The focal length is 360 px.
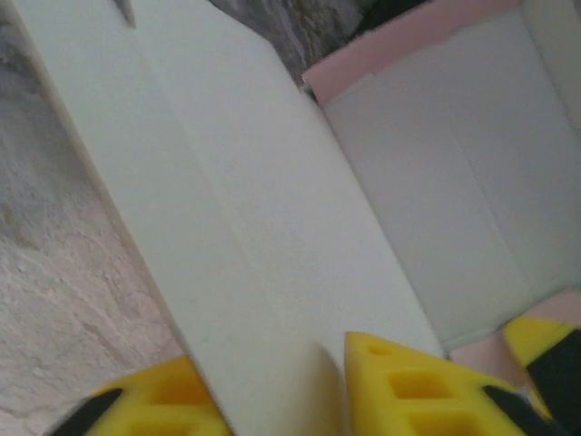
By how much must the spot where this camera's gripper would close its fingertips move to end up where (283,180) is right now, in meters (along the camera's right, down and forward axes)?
(-0.005, -0.048, 0.027)

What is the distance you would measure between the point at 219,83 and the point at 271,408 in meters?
0.09

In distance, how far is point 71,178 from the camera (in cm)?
25.0

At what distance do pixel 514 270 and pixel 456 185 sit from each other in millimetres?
65

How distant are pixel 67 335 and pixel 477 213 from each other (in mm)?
280

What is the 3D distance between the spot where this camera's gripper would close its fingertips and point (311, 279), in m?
0.02

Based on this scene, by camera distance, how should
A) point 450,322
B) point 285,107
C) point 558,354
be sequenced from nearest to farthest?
point 285,107, point 558,354, point 450,322

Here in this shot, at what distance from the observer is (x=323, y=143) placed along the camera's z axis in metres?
0.20

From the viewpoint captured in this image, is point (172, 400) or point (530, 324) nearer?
point (172, 400)

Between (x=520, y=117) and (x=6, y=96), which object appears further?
(x=6, y=96)

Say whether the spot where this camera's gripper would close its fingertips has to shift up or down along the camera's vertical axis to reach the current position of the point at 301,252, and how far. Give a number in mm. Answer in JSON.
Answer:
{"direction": "up", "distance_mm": 25}

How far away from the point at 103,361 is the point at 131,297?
0.04m

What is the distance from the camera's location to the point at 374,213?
0.23m

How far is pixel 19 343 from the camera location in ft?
0.73

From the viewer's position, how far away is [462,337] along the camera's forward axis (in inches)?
9.17

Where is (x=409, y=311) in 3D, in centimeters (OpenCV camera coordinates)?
(6.6, 5.3, 20.4)

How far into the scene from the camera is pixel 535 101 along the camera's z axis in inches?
8.37

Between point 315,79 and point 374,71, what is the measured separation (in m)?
0.04

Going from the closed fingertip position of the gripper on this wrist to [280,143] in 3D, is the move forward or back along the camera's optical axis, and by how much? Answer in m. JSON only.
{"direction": "forward", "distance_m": 0.041}

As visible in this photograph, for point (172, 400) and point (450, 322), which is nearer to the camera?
point (172, 400)

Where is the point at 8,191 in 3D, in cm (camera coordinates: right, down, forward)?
(-18.7, -1.8, 22.9)

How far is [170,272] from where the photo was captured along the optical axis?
55 mm

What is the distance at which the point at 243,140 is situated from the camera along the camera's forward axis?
0.10 metres

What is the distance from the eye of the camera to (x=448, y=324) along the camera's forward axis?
0.766 feet

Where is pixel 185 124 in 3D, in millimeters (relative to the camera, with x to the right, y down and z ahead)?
(-24, -21, 79)

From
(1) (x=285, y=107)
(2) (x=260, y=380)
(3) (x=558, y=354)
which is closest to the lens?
(2) (x=260, y=380)
